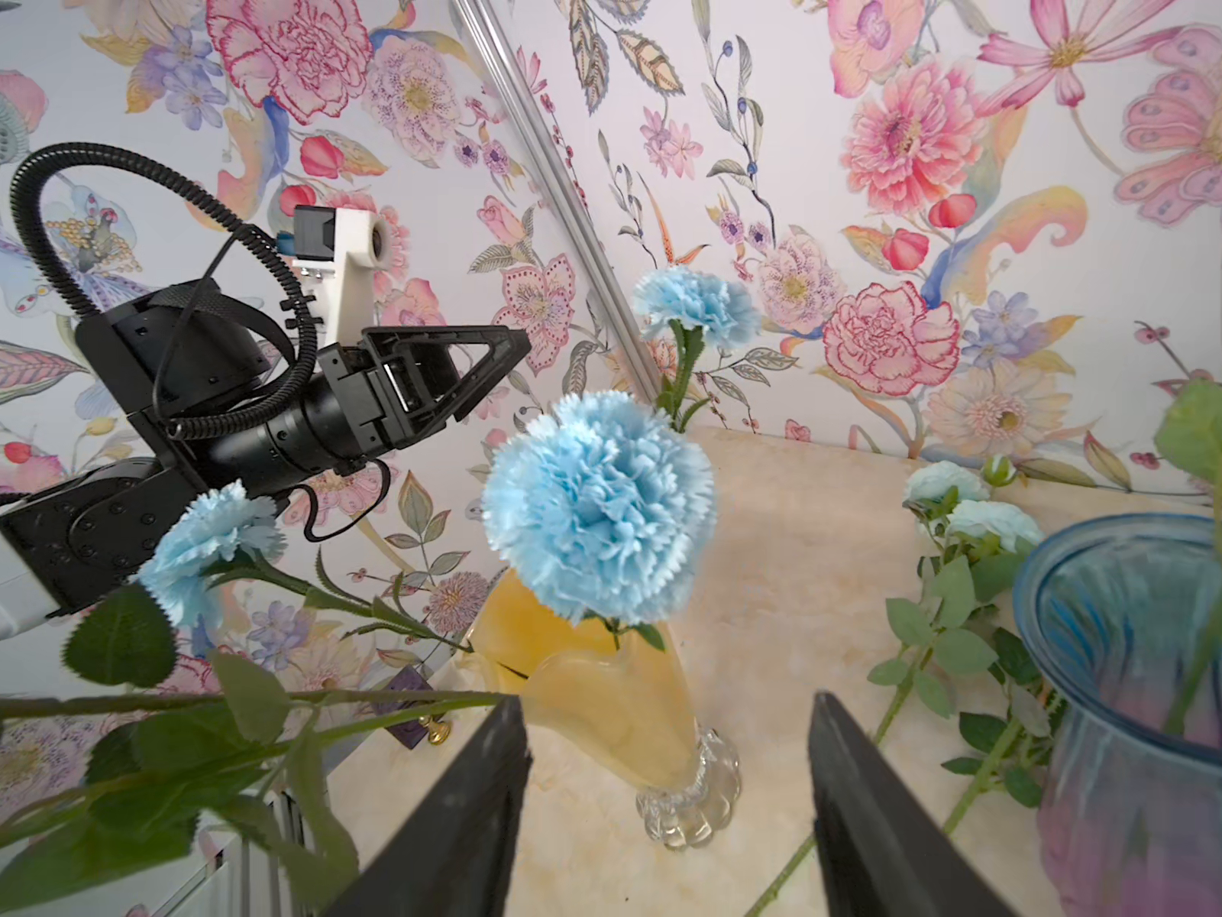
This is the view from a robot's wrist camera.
the blue carnation at (598, 494) width estimate:
8.1 cm
farther of the blue carnation at (598, 494) and the green flower stem at (1015, 727):
the green flower stem
